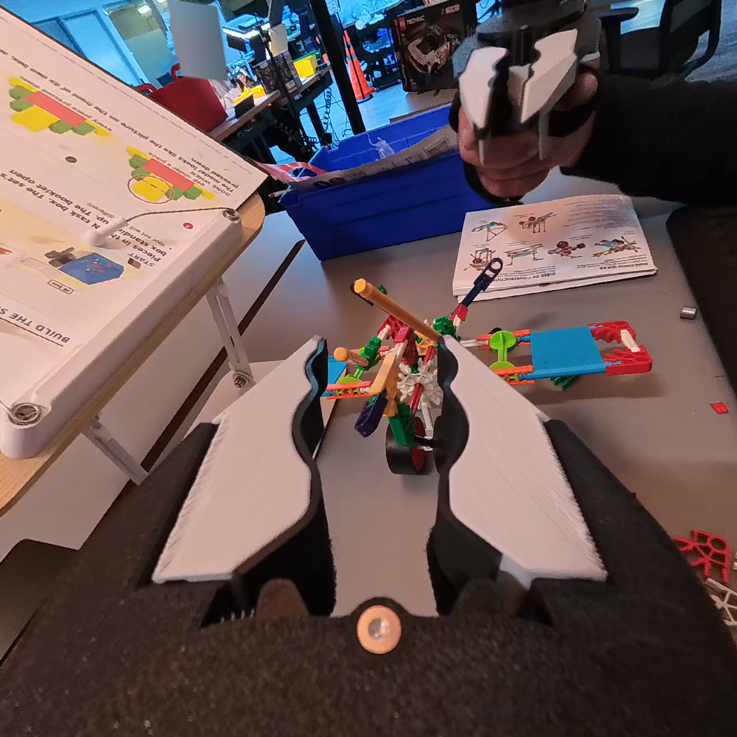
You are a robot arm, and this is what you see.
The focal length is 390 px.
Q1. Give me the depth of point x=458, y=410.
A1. 9.8 cm

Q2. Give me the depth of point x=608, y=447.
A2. 25.6 cm

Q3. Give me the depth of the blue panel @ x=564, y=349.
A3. 24.0 cm

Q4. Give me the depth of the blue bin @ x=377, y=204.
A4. 52.1 cm

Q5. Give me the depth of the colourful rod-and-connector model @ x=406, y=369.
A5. 23.0 cm

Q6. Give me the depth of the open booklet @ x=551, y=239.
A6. 42.1 cm

